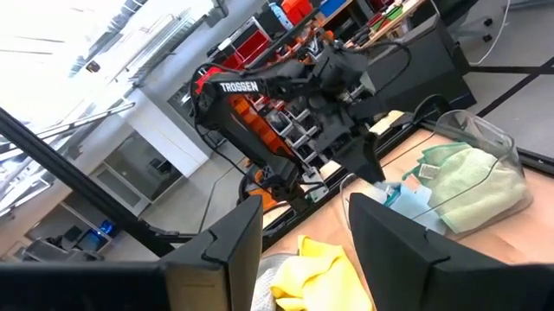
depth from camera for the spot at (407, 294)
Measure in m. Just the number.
0.07
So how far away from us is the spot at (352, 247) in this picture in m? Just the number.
0.56
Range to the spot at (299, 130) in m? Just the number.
2.36
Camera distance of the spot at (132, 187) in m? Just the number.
5.51
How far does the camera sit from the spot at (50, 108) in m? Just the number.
4.08
